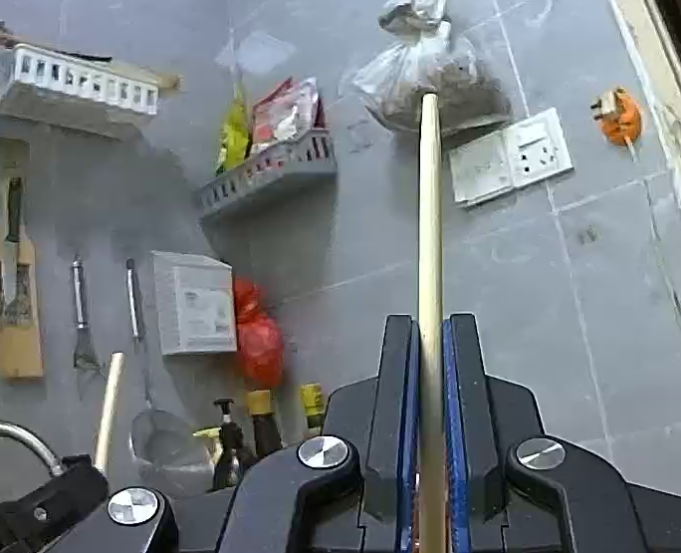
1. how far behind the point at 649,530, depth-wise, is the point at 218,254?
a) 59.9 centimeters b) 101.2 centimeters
b
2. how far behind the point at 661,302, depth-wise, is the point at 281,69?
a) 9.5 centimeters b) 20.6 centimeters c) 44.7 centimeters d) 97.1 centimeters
c
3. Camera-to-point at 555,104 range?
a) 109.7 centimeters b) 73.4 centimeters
b
